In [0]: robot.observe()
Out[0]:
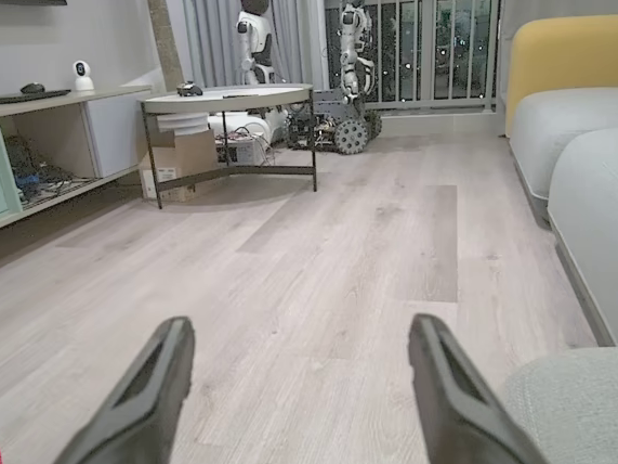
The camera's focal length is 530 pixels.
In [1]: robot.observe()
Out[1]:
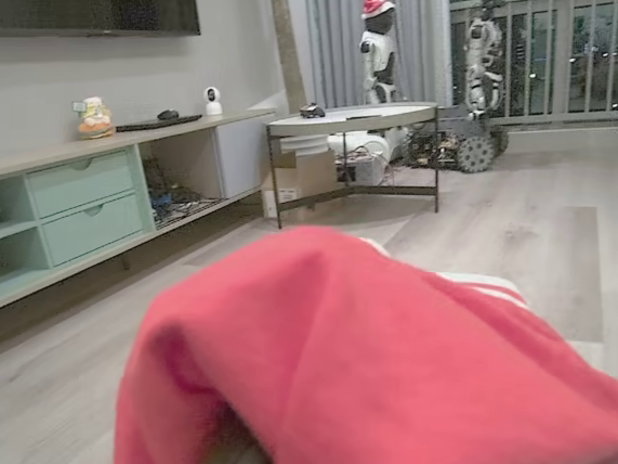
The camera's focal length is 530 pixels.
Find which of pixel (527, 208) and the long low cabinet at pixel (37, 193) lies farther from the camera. The farther one is pixel (527, 208).
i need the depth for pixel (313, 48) That's 3.70 m.
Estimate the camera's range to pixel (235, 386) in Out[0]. I'd estimate 1.09 m.
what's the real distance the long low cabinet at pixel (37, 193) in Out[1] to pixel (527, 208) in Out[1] Close to 1.89 m.
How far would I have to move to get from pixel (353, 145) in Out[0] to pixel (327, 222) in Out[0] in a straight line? Looks like 1.36 m.
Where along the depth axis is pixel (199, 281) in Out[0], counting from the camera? The camera is 1.61 m from pixel (199, 281) in Out[0].
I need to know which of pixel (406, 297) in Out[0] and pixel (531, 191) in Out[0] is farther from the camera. That would be pixel (531, 191) in Out[0].
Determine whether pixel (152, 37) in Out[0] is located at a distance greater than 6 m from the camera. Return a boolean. False
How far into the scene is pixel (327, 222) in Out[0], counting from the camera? It's roughly 2.04 m from the lens.
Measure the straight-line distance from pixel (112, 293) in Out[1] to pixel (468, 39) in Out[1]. approx 2.45 m
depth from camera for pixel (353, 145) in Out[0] Pixel (353, 145) in Out[0] sits about 3.30 m away.
